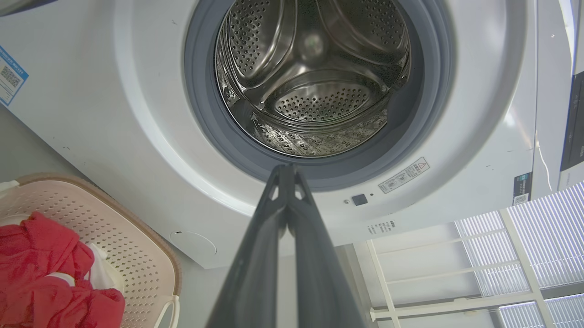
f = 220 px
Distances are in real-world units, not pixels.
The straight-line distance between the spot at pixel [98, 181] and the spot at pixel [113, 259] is 15.3 centimetres.
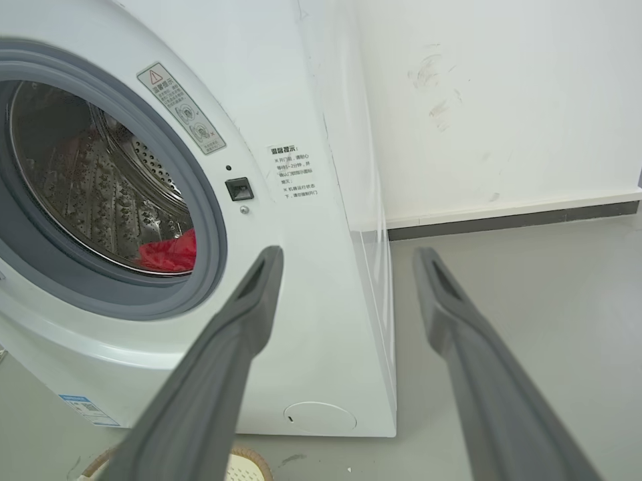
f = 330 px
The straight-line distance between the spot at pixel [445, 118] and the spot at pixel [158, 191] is 70.3 centimetres.
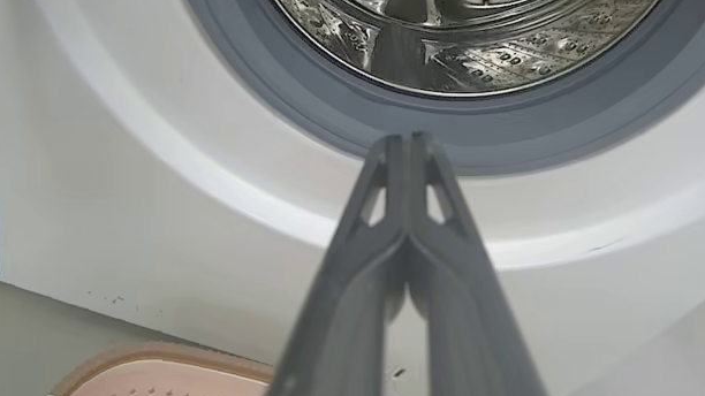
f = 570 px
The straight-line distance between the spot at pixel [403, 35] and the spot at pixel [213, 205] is 37.7 centimetres.
